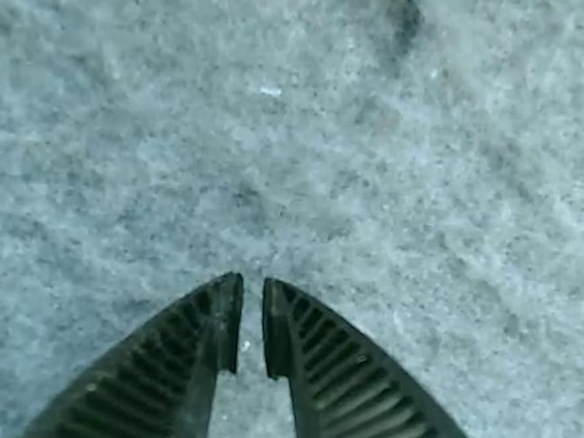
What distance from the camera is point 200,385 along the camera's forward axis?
9.5cm

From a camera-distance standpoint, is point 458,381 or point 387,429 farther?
point 458,381

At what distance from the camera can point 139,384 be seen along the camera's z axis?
0.305ft

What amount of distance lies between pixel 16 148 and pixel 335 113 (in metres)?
0.070

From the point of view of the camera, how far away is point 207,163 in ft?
0.436

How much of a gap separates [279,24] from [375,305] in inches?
2.68

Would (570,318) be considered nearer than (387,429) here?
No

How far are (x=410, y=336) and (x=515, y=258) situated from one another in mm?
31

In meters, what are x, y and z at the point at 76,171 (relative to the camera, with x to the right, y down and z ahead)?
(-0.046, -0.010, 0.129)

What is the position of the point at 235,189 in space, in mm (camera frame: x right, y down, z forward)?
(-13, -7, 134)

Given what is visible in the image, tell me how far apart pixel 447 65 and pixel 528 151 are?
0.028 metres

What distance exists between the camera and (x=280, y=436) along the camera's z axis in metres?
0.133

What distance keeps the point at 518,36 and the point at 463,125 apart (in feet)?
0.088

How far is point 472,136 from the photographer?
141 millimetres

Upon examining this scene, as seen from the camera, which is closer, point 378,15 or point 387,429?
point 387,429

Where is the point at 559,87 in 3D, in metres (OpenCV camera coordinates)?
(0.065, -0.032, 0.145)

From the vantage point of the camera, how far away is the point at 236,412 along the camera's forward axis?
0.433 ft

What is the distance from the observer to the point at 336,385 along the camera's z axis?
0.094 m

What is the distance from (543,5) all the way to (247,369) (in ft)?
0.367

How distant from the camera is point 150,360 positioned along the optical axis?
9.7 centimetres

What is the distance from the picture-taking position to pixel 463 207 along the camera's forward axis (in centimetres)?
14.0
